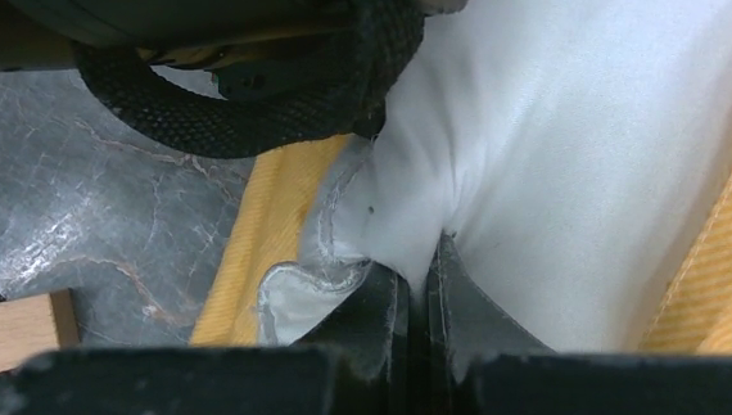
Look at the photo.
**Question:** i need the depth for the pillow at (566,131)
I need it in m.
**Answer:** 0.137 m

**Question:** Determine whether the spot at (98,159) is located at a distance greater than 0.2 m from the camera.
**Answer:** yes

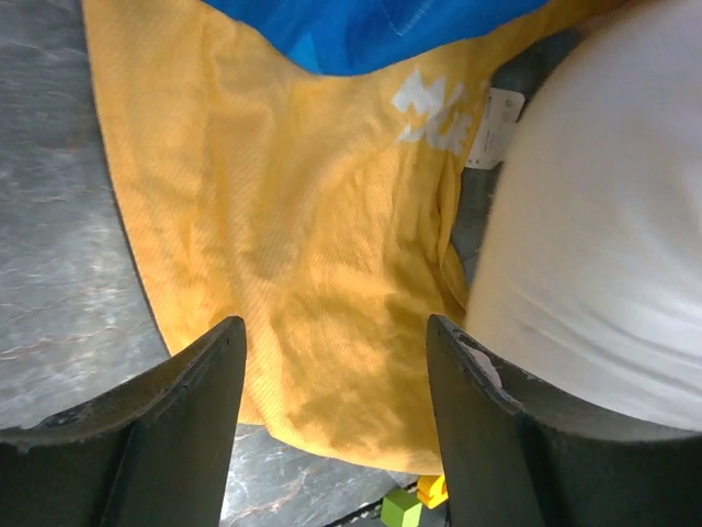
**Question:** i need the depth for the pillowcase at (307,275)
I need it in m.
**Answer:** 0.246 m

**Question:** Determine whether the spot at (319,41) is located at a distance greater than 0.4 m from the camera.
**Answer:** no

